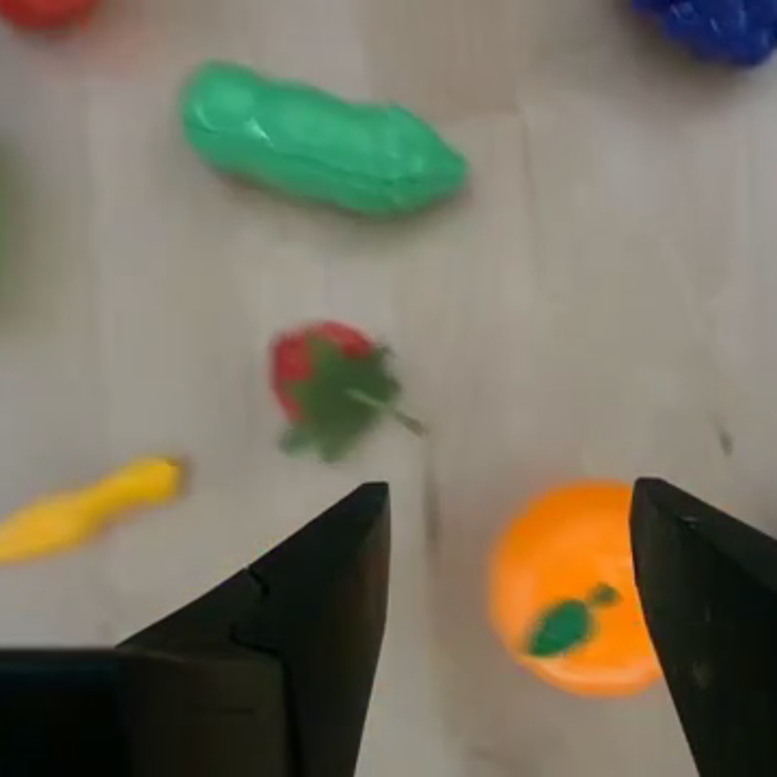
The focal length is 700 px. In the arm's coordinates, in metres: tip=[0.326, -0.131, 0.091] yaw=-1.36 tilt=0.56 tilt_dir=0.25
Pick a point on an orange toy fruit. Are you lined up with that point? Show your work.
Orange toy fruit: at (566, 603)
Going straight down, the gripper lands at: (475, 528)
Error right in the picture ≈ 0.019 m
Error up in the picture ≈ -0.017 m
Picture right, in the arm's axes = (cos(yaw), sin(yaw)) = (cos(-1.36), sin(-1.36)) = (0.209, -0.978)
Picture up, in the arm's axes = (-sin(yaw), cos(yaw)) = (0.978, 0.209)
Move = error right × picture right + error up × picture up = 0.019 × (0.209, -0.978) + (-0.017) × (0.978, 0.209) = (-0.013, -0.022) m
Target = tip + move = (0.326, -0.131) + (-0.013, -0.022) = (0.313, -0.153) m
Distance to move = √((-0.013)² + (-0.022)²) = 0.026 m
Lined up (within 0.02 m)? 0.026 ≥ 0.02, so no
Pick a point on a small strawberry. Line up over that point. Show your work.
Small strawberry: at (335, 387)
Going straight down, the gripper lands at: (475, 528)
Error right in the picture ≈ -0.037 m
Error up in the picture ≈ 0.036 m
Picture right, in the arm's axes = (cos(yaw), sin(yaw)) = (cos(-1.36), sin(-1.36)) = (0.209, -0.978)
Picture up, in the arm's axes = (-sin(yaw), cos(yaw)) = (0.978, 0.209)
Move = error right × picture right + error up × picture up = -0.037 × (0.209, -0.978) + 0.036 × (0.978, 0.209) = (0.027, 0.044) m
Target = tip + move = (0.326, -0.131) + (0.027, 0.044) = (0.353, -0.087) m
Distance to move = √(0.027² + 0.044²) = 0.052 m
Lined up to begin with (within 0.02 m)? 0.052 ≥ 0.02, so no
